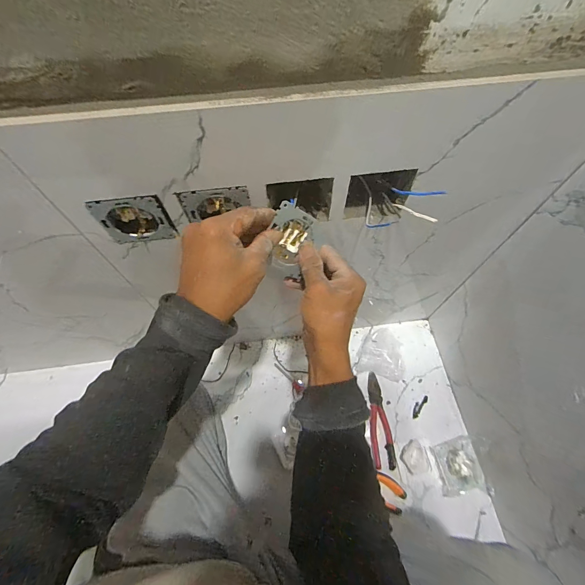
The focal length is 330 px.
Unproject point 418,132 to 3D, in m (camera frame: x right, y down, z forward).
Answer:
(0.152, -0.193, 0.392)

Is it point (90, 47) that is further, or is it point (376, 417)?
point (376, 417)

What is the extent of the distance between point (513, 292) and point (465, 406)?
0.317 meters

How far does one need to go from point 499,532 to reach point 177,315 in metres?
0.742

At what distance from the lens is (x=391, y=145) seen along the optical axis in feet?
1.348

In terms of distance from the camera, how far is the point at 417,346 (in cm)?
79.8

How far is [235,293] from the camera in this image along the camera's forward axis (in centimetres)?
29.9

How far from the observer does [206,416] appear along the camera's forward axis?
23.98 inches

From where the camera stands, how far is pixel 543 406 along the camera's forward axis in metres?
0.499

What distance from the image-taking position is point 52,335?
852 millimetres

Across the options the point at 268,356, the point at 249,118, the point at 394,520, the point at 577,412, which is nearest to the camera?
the point at 249,118

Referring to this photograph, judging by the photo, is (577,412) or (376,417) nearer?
(577,412)

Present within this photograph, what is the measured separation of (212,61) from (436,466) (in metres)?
0.765

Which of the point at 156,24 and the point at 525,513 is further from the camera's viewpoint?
the point at 525,513

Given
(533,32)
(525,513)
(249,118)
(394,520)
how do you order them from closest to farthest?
(533,32) → (249,118) → (525,513) → (394,520)

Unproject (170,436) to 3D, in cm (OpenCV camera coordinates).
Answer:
(-19.6, 23.3, 52.6)

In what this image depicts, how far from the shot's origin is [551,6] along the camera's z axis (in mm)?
251

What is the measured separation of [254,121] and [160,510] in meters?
0.555

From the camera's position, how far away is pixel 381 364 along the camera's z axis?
745mm

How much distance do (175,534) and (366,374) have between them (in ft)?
1.560

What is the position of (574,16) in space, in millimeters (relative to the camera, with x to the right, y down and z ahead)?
(227, -222, 262)

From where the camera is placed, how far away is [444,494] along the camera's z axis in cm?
64.9

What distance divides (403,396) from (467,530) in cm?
26.2
